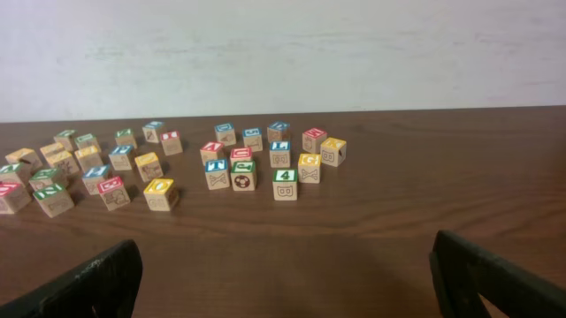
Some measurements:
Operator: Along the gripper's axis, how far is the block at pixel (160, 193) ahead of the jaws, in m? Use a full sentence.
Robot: The remaining forward travel before the fingers are even with the block at pixel (160, 193) is 0.233 meters.
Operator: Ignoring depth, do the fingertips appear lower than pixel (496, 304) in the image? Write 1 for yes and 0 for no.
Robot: 0.
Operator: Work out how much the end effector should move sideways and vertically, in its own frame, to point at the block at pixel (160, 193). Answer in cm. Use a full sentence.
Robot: In the end effector's frame, pointing the fingers straight at the block at pixel (160, 193) calls for a shift of 15.0 centimeters left and 11.7 centimeters down.
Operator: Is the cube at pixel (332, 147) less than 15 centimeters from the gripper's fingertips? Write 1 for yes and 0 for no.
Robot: 0
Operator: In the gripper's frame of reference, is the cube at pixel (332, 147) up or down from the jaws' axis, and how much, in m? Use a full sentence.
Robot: The gripper's vertical error to the cube at pixel (332, 147), expressed in its own frame, is 0.092 meters down.
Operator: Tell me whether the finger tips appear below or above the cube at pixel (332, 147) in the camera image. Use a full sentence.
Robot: The finger tips appear below the cube at pixel (332, 147) in the camera image.
